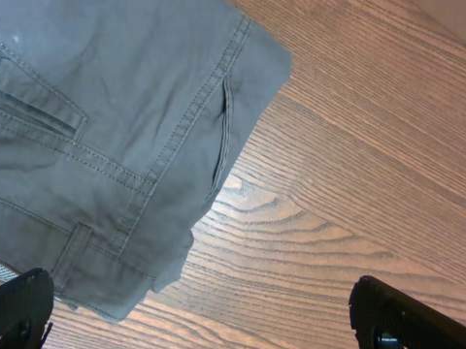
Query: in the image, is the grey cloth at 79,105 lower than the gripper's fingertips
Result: No.
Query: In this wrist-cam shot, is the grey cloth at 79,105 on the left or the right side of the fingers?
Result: Left.
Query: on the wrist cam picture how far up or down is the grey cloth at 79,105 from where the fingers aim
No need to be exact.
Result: Up: 0.02 meters.
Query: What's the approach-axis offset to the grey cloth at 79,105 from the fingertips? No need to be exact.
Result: ~0.14 meters.
